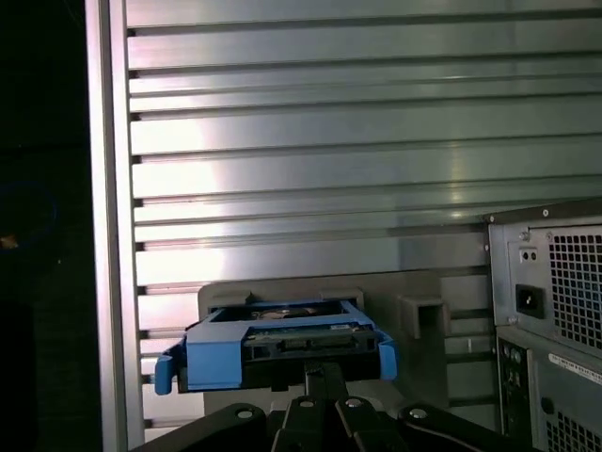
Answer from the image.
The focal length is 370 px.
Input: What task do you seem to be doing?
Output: You could say I'm handling a hard-drive-like part in a blue frame, perhaps to pick it up or put it down.
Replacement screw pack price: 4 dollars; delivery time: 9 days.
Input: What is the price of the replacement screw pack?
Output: The replacement screw pack costs 4 dollars.
Input: Which is more close to camera, the surface at (394, 251) or the surface at (548, 207)? Reply in plain English.
Output: It looks like the surface at (548, 207) is nearer.
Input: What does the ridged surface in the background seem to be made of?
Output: It seems to be made of metal, probably aluminium.
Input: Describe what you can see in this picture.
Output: A black gripper is at a blue-framed, drive-like part on a grey holder, above a ridged metallic surface with a computer case at the right edge.
Input: What's the depth of the surface at (261, 153) in this frame? Reply in plain English.
Output: The depth is 34.1 centimetres.
Input: whether the point at (212, 362) is farther from the viewer than the surface at (165, 177)
Return a boolean.
Output: false
